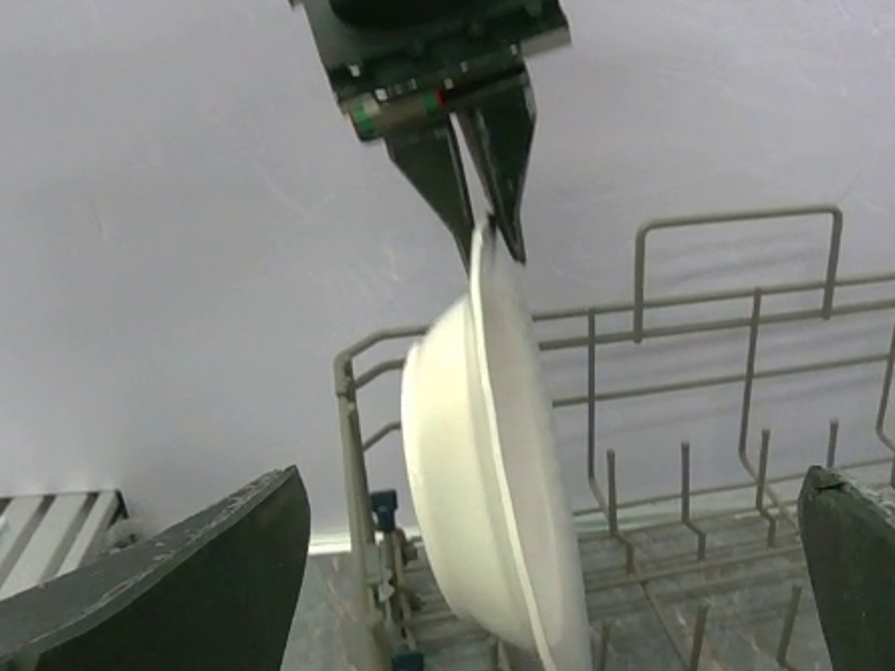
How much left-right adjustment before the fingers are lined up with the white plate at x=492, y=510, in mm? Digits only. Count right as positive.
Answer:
-21
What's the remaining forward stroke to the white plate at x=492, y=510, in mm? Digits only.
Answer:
70
